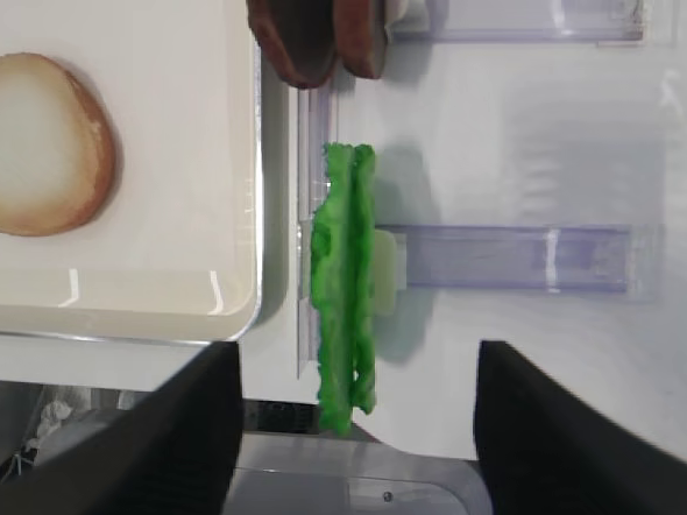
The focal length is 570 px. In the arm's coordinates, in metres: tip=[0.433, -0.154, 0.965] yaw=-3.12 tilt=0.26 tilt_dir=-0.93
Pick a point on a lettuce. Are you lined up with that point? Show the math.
Lettuce: at (344, 281)
Going straight down, the gripper lands at: (404, 266)
Offset right in the picture ≈ -0.016 m
Offset up in the picture ≈ 0.005 m, ignoring height (the point only appears below the landing spot because of the viewpoint)
Picture right, in the arm's axes = (cos(yaw), sin(yaw)) = (cos(-3.12), sin(-3.12)) = (-1.000, -0.022)
Picture up, in the arm's axes = (-sin(yaw), cos(yaw)) = (0.022, -1.000)
Move = offset right × picture right + offset up × picture up = -0.016 × (-1.000, -0.022) + 0.005 × (0.022, -1.000) = (0.016, -0.005) m
New position = tip + move = (0.433, -0.154) + (0.016, -0.005) = (0.449, -0.159) m
Distance to move = √(0.016² + (-0.005)²) = 0.017 m
Lined up (within 0.02 m)? 0.017 < 0.02, so yes
